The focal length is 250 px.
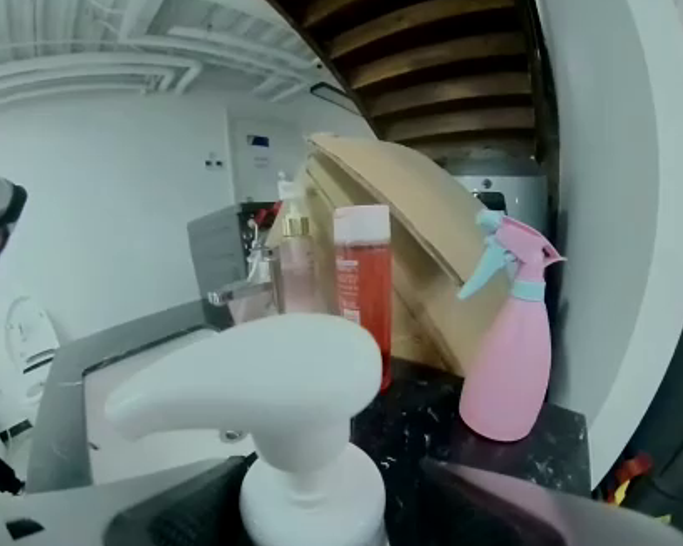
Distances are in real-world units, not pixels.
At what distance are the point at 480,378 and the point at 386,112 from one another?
225.9 centimetres

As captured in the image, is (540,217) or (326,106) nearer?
(540,217)

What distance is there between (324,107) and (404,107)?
200.2 centimetres

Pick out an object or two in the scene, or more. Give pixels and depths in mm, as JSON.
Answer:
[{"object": "pink spray bottle", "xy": [510, 344], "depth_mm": 195}, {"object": "white cap", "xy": [363, 226], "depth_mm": 245}]

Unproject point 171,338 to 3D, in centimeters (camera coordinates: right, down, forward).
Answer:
(-40.4, 13.8, 50.8)

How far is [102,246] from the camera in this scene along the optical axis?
5.206 ft

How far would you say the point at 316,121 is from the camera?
10.952ft

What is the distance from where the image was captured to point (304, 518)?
60 mm

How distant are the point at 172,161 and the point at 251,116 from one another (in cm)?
106.6

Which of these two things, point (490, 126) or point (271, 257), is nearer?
point (271, 257)

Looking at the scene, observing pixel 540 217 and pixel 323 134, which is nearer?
pixel 323 134

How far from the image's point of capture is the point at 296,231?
1.171ft

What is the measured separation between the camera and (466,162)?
1.193m

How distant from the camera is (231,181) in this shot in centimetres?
251.4

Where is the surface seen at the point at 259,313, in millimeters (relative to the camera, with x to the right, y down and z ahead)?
(-173, 81, 511)

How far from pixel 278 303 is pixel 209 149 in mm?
2554

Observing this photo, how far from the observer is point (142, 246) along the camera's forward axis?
1.855m

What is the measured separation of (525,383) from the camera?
18.2cm
